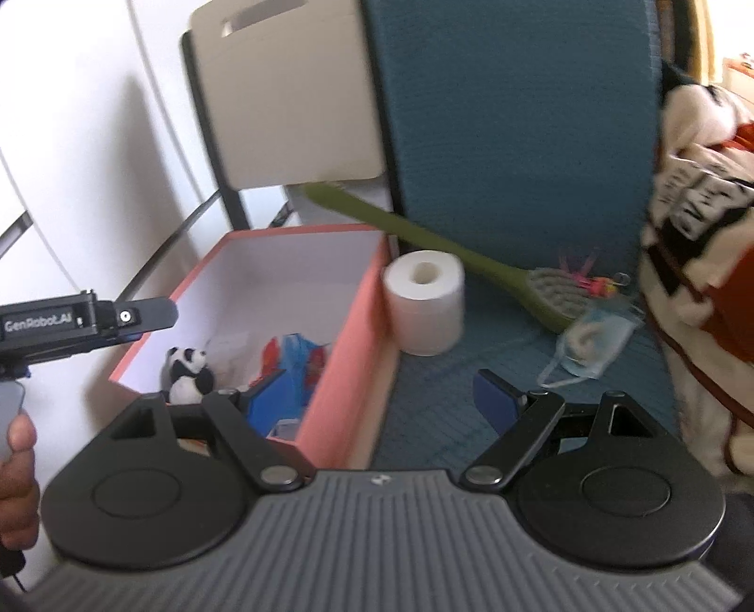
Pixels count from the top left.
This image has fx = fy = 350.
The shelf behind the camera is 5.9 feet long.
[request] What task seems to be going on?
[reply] Small items seem to be getting tidied into an open box.
[request] I'd like the real length of the toilet paper roll at pixel x=424, y=301, please. Give it in cm.
[reply] 13.7
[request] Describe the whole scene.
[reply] A two-fingered gripper with dark round pads faces a dark blue-grey surface. An open pink box with a few small things inside sits on the left, near a white roll and a green long-handled item. Patterned fabric lies along the right edge, and a hand is visible at the left edge.
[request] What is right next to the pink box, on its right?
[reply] A white paper roll
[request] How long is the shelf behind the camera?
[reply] The shelf behind the camera is 5.9 feet long.
